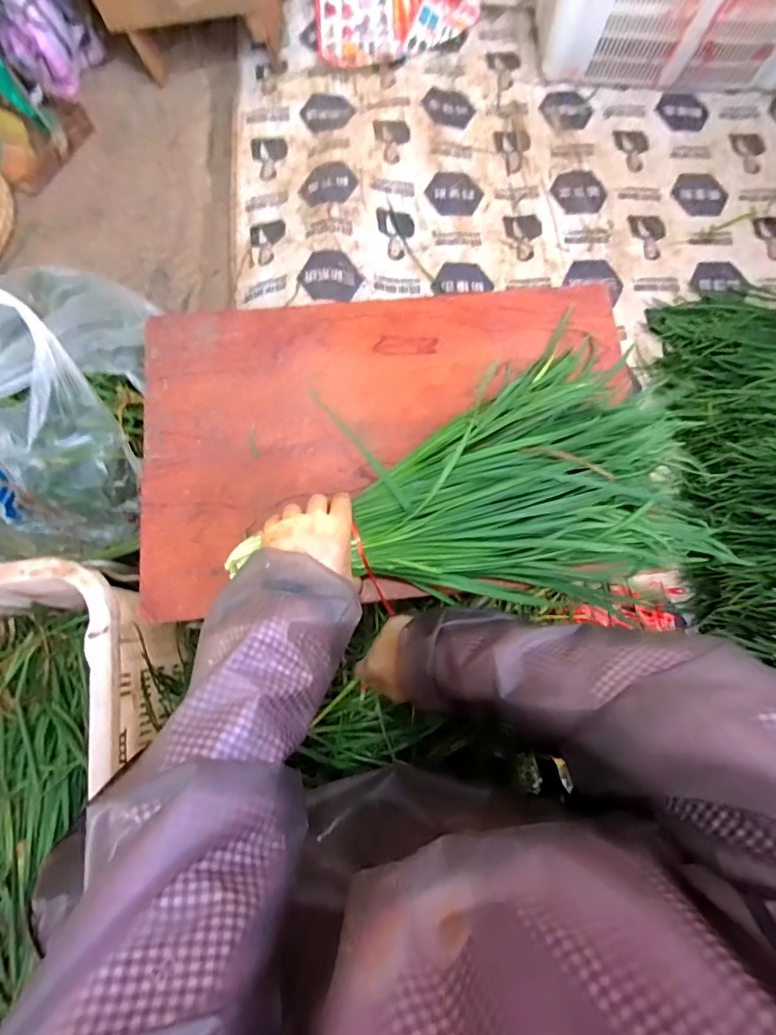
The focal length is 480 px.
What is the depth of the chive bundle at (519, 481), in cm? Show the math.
Opposite edges: (352, 552), (731, 552)
Physical size ≈ 40.8 cm
Size in the image = 731 - 352 = 379 px
Depth = focal length * physical size / size in the image = 480 * 40.8 / 379 = 51.7 cm
